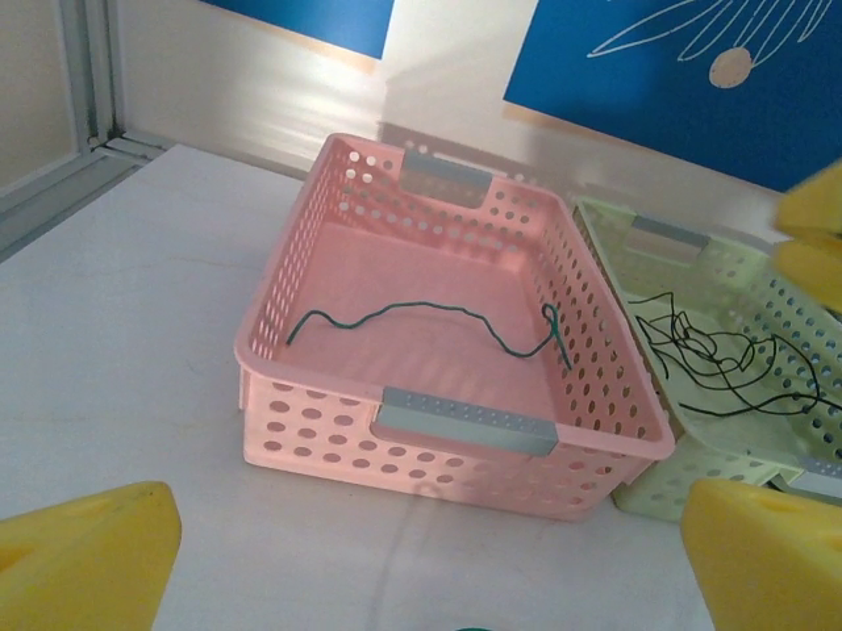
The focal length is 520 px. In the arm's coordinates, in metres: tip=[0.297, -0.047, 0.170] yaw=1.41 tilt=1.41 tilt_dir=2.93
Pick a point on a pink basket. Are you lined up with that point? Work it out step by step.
Pink basket: at (395, 408)
Going straight down, the gripper lands: below the image
Gap right in the image ≈ 0.008 m
Gap up in the image ≈ 0.095 m
Image right, in the arm's axes = (cos(yaw), sin(yaw)) = (cos(1.41), sin(1.41)) = (0.160, 0.987)
Image up, in the arm's axes = (-sin(yaw), cos(yaw)) = (-0.987, 0.160)
Move = gap right × image right + gap up × image up = 0.008 × (0.160, 0.987) + 0.095 × (-0.987, 0.160) = (-0.092, 0.023) m
Goal = tip + move = (0.297, -0.047) + (-0.092, 0.023) = (0.205, -0.024) m
Length of the move = √((-0.092)² + 0.023²) = 0.095 m
Lined up (within 0.02 m)? 0.095 ≥ 0.02, so no
